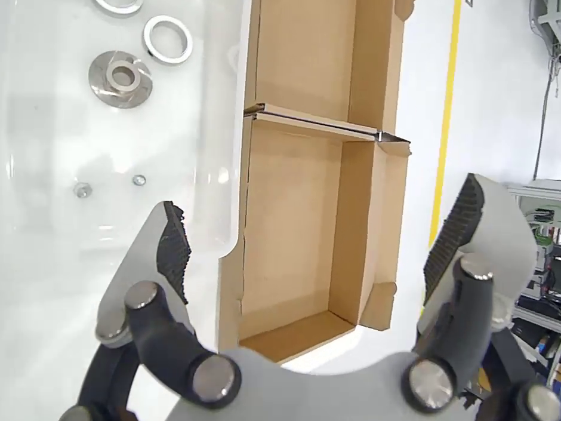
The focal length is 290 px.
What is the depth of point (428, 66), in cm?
180.9
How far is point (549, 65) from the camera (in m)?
3.346
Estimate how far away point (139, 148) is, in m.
0.311
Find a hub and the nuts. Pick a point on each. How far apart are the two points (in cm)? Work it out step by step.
Hub: at (120, 79), depth ≈ 28.2 cm
Nuts: at (82, 189), depth ≈ 28.4 cm
Difference in the image plane ≈ 11.7 cm
Depth difference = 28.4 − 28.2 = 0.2 cm
Distance = √(difference in the image plane² + depth difference²) = √(11.7² + 0.2²) = 11.7 cm
